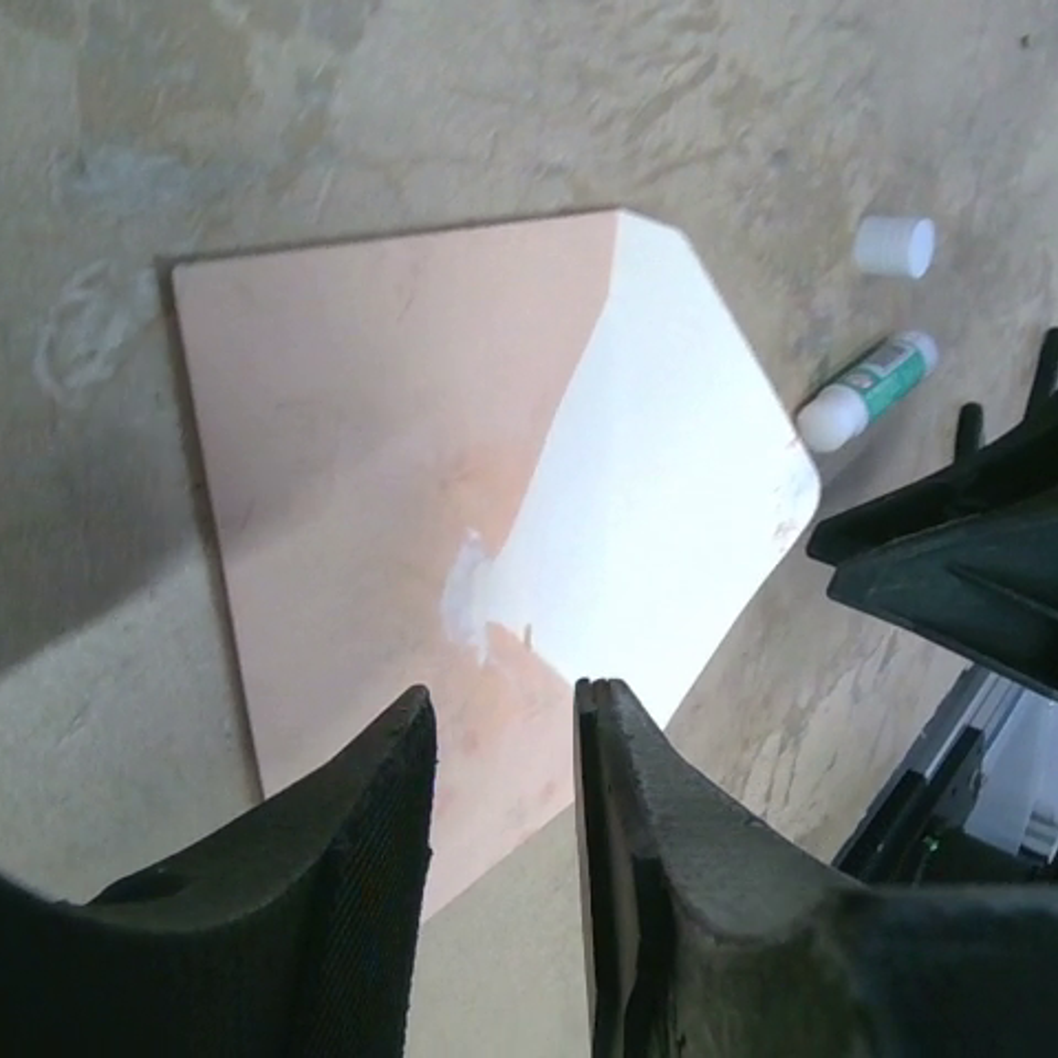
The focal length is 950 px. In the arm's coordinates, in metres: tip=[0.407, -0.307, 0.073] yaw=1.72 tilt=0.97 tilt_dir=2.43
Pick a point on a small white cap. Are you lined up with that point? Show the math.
Small white cap: at (895, 236)
Where the gripper would land if lowered straight down: (309, 607)
Error right in the image ≈ 0.223 m
Error up in the image ≈ 0.076 m
Image right, in the arm's axes = (cos(yaw), sin(yaw)) = (cos(1.72), sin(1.72)) = (-0.149, 0.989)
Image up, in the arm's axes = (-sin(yaw), cos(yaw)) = (-0.989, -0.149)
Move = error right × image right + error up × image up = 0.223 × (-0.149, 0.989) + 0.076 × (-0.989, -0.149) = (-0.108, 0.209) m
Goal = tip + move = (0.407, -0.307) + (-0.108, 0.209) = (0.299, -0.098) m
Distance to move = √((-0.108)² + 0.209²) = 0.235 m
Lined up (within 0.02 m)? 0.235 ≥ 0.02, so no
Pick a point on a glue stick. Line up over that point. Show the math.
Glue stick: at (882, 375)
Where the gripper would land if lowered straight down: (309, 607)
Error right in the image ≈ 0.228 m
Error up in the image ≈ 0.029 m
Image right, in the arm's axes = (cos(yaw), sin(yaw)) = (cos(1.72), sin(1.72)) = (-0.149, 0.989)
Image up, in the arm's axes = (-sin(yaw), cos(yaw)) = (-0.989, -0.149)
Move = error right × image right + error up × image up = 0.228 × (-0.149, 0.989) + 0.029 × (-0.989, -0.149) = (-0.063, 0.221) m
Goal = tip + move = (0.407, -0.307) + (-0.063, 0.221) = (0.344, -0.086) m
Distance to move = √((-0.063)² + 0.221²) = 0.230 m
Lined up before the move (within 0.02 m)? 0.230 ≥ 0.02, so no
